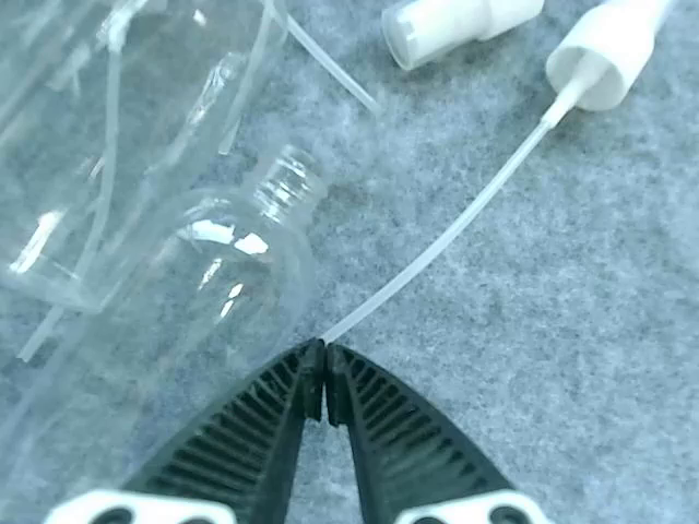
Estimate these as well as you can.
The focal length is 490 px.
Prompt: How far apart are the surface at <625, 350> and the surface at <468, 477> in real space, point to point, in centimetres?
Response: ~7.5 cm

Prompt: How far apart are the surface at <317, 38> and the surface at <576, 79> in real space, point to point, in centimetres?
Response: ~7.5 cm

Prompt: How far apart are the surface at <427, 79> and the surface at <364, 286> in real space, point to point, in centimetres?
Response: ~6.5 cm

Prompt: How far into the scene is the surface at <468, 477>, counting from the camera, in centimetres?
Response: ~8.2 cm

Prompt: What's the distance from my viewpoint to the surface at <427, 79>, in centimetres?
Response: ~14.6 cm

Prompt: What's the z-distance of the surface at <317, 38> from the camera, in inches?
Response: ~5.8 in

